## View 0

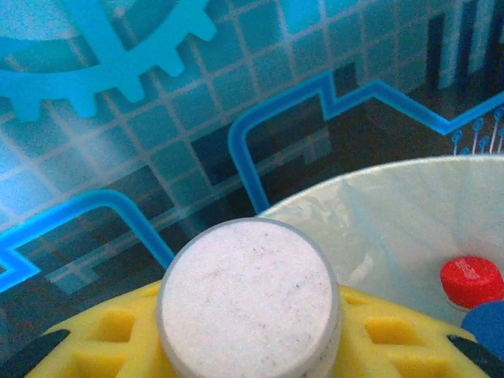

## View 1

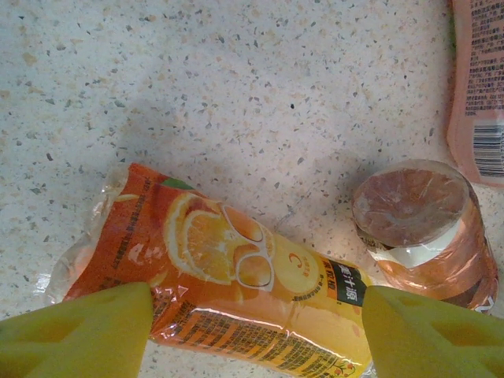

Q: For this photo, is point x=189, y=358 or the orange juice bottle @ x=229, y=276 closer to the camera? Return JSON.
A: {"estimate": "orange juice bottle @ x=229, y=276"}
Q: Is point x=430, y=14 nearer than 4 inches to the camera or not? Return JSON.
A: {"estimate": false}
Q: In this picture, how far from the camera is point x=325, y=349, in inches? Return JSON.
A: {"estimate_in": 4.6}
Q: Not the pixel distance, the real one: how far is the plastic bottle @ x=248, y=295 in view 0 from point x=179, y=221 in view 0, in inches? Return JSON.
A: {"estimate_in": 10.0}
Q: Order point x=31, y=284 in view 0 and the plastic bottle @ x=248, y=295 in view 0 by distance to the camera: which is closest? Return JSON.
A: {"estimate": "plastic bottle @ x=248, y=295 in view 0"}
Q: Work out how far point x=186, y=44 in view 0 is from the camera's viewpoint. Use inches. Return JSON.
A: {"estimate_in": 9.0}
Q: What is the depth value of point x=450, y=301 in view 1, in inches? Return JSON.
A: {"estimate_in": 5.6}
